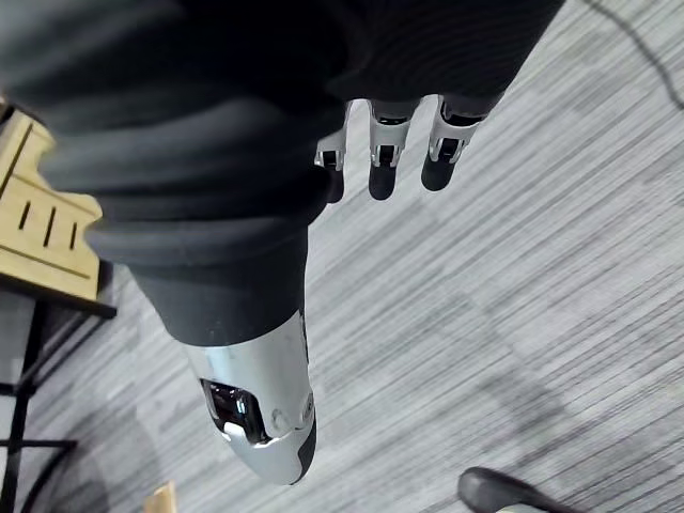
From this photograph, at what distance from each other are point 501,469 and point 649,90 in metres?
0.73

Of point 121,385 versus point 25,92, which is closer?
point 25,92

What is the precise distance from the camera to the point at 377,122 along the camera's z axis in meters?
0.15

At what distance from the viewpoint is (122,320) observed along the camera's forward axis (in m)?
1.40

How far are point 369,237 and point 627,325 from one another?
51.8cm

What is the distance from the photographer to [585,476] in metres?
0.45

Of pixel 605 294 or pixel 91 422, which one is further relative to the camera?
pixel 91 422

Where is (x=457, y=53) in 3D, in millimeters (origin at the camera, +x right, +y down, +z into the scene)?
(26, -45, 68)

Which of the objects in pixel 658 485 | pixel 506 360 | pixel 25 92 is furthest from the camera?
pixel 506 360

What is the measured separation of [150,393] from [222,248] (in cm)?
124.6

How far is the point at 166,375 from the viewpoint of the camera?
3.501 feet

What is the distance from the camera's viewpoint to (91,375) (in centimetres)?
136.2

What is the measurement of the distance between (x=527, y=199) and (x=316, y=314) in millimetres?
528

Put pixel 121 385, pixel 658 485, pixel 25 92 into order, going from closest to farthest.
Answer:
pixel 25 92
pixel 658 485
pixel 121 385

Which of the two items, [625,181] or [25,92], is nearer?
[25,92]

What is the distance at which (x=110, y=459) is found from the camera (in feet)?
3.46

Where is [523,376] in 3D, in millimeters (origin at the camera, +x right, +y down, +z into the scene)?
(312, 179, 531)

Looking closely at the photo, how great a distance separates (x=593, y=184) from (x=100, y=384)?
1679mm

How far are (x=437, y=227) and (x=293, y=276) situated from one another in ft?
2.29

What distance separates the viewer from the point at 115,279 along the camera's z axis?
5.077 feet

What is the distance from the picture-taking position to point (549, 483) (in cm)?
46.3

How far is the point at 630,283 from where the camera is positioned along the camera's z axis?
1.643ft

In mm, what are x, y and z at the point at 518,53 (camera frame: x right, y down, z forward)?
(43, -49, 74)
